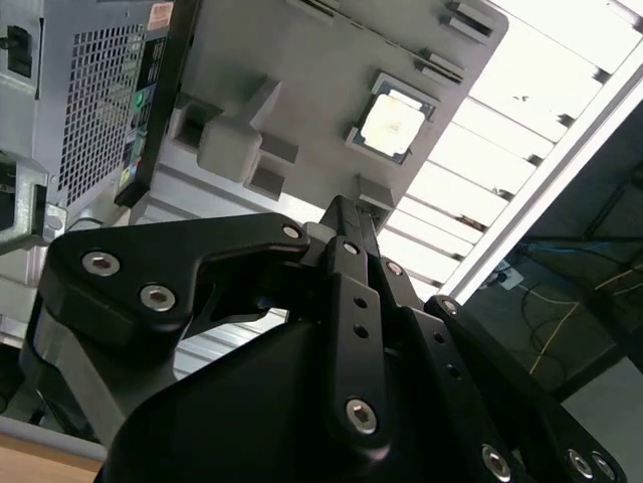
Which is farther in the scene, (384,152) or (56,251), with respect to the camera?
(384,152)

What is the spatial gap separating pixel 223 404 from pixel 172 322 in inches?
0.65

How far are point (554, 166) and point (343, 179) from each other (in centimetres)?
19.3

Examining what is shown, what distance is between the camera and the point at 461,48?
307 mm

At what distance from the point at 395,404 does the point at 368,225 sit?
0.089 meters

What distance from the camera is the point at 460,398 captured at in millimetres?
76

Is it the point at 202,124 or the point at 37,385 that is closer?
the point at 37,385

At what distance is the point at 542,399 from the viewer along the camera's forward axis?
9.1cm

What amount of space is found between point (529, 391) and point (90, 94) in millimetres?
254

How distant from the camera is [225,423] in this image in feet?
0.196

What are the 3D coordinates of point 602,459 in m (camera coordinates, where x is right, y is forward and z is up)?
(0.058, 0.081, -0.045)

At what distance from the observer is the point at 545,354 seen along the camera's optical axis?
1.632 metres

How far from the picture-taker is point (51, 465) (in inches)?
32.20

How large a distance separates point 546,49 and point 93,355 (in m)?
0.369

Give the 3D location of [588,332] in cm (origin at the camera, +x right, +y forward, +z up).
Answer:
(105.7, 154.9, -36.6)

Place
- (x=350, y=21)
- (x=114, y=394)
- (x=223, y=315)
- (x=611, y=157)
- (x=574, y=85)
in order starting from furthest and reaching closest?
(x=611, y=157) → (x=574, y=85) → (x=350, y=21) → (x=223, y=315) → (x=114, y=394)

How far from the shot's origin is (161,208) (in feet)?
1.313

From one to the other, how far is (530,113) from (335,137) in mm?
169

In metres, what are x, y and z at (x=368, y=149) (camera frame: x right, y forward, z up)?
(0.041, 0.341, 0.077)

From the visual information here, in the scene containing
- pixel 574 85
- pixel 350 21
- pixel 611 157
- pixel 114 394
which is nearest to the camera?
pixel 114 394

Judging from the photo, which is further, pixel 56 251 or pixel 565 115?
pixel 565 115

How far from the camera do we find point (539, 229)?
4.300 ft

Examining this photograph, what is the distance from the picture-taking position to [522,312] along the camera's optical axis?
4.984 ft
